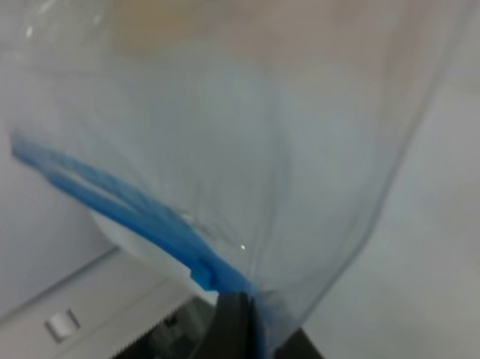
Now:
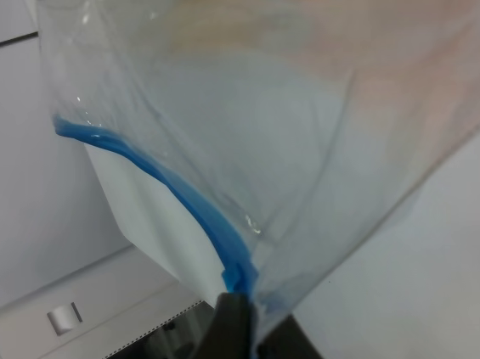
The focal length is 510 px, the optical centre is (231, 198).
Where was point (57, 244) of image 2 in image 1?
[44, 253]
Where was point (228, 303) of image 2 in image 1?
on the gripper
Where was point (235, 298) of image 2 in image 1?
on the gripper
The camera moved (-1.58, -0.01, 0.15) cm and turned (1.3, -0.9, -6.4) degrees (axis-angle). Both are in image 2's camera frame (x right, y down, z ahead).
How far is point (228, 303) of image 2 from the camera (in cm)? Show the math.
In image 1: it moves with the camera, so can't triangulate
Depth by eye: about 10.8 cm
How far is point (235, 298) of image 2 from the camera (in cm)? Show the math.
In image 1: it moves with the camera, so can't triangulate
Depth by eye: about 11.1 cm
